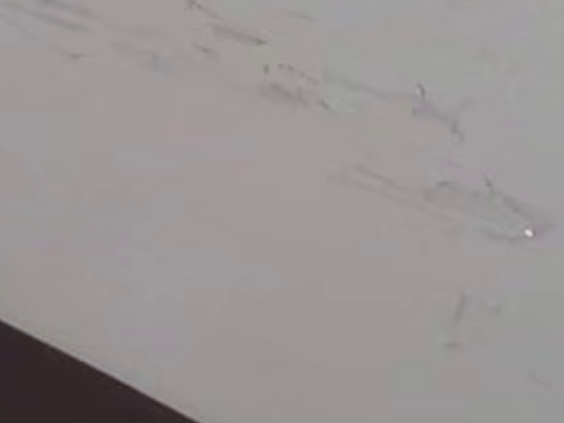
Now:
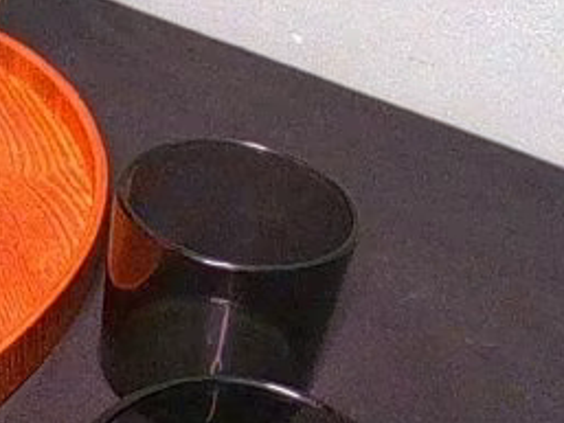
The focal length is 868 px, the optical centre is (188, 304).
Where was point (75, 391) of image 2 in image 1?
out of view
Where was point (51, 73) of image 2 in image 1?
out of view
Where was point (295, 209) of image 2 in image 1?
out of view
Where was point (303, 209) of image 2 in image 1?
out of view
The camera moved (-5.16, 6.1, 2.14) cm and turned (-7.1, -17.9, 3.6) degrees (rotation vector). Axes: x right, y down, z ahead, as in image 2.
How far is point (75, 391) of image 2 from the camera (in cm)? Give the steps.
Same point in image 1: out of view, so can't triangulate
Depth ≈ 25.6 cm
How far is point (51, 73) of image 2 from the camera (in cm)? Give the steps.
Same point in image 1: out of view, so can't triangulate
Depth ≈ 37.9 cm
